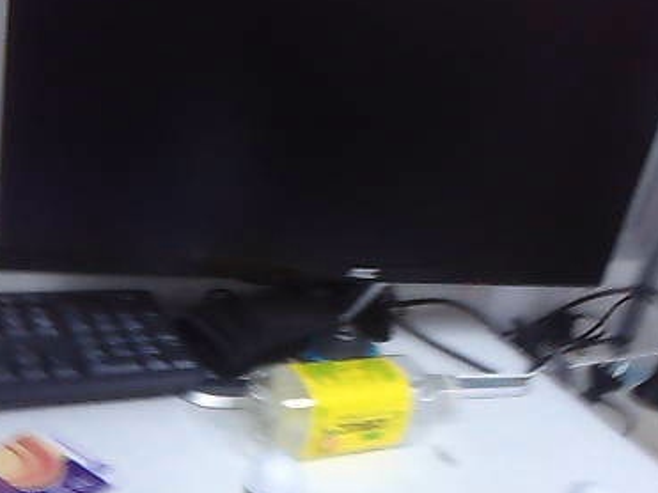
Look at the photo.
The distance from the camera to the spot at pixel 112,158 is 52.5 cm.
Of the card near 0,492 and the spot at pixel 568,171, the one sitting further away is the spot at pixel 568,171.
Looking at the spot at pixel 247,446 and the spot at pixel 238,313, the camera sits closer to the spot at pixel 247,446.
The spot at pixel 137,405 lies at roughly 56.2 cm from the camera.
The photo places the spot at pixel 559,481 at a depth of 59.5 cm.
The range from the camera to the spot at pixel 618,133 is 71.0 cm.
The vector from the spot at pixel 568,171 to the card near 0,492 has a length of 50.9 cm.
